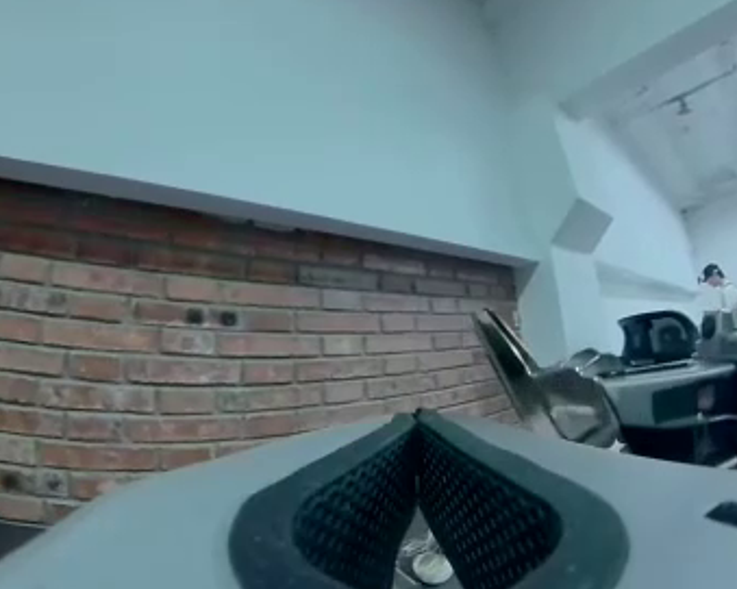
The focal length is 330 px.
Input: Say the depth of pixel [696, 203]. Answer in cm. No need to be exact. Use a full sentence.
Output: Pixel [696, 203] has a depth from the camera of 373 cm.
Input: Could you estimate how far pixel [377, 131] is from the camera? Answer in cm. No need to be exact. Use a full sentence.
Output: Pixel [377, 131] is at a depth of 85 cm.
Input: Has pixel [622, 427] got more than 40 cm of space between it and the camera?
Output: Nope
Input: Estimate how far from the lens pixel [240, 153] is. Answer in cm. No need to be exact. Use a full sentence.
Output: Relative to the camera, pixel [240, 153] sits at a depth of 64 cm.
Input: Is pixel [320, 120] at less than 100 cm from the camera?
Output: Yep
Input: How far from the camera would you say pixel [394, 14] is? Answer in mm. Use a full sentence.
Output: The camera sees pixel [394, 14] at a depth of 1014 mm.
